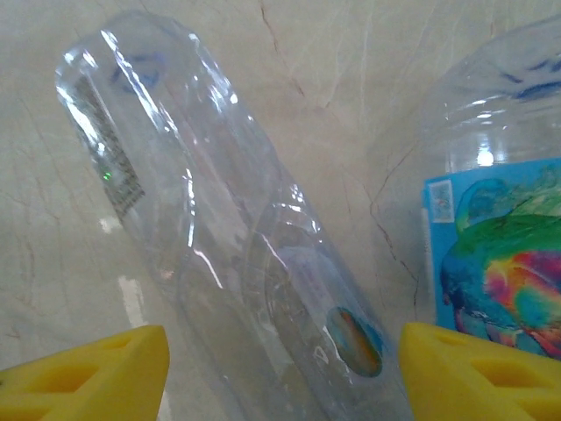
[request] Find the left/right offset of the blue fish label near (500, 254) relative to the tips of the gripper. Answer in centimetres. A rough figure will do.
[reply] 5 cm to the right.
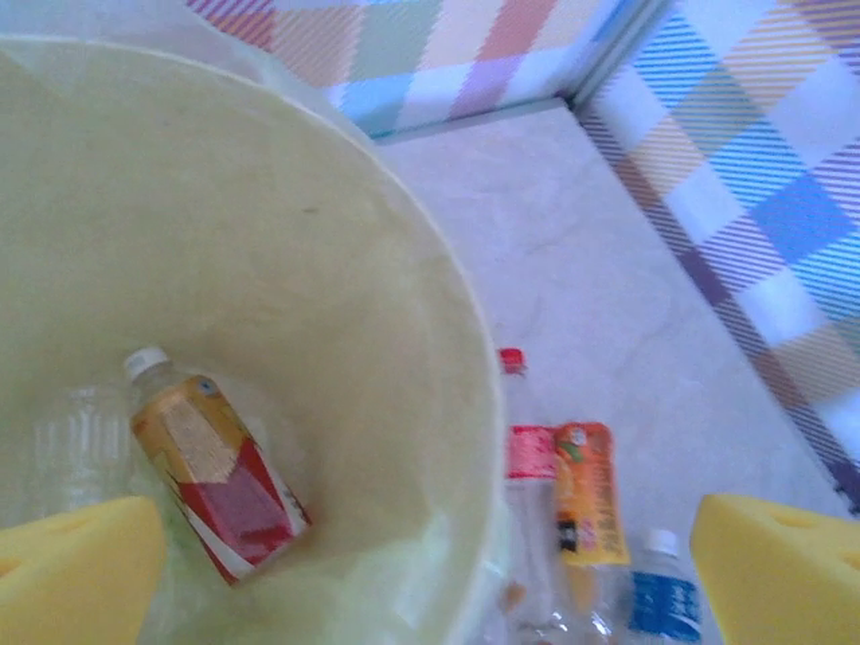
[request] Find the left/right offset of the bin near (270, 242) relative to the tips of the gripper. Answer in centimetres. A rough figure will do.
[reply] 8 cm to the left.
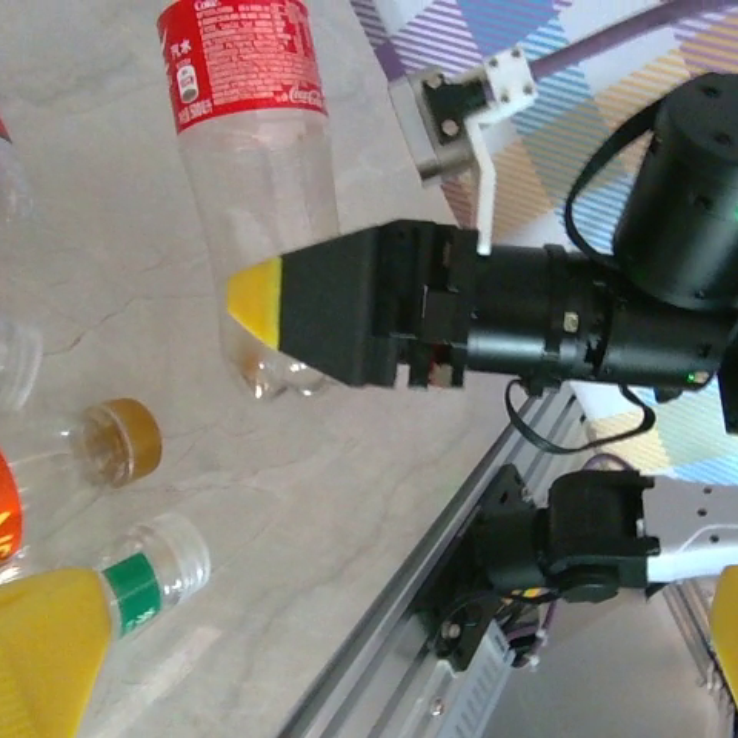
[request] Find the left/right offset of the green-banded bottle relative to the tips of the gripper. Answer in centimetres. A rough figure will do.
[reply] 11 cm to the left.
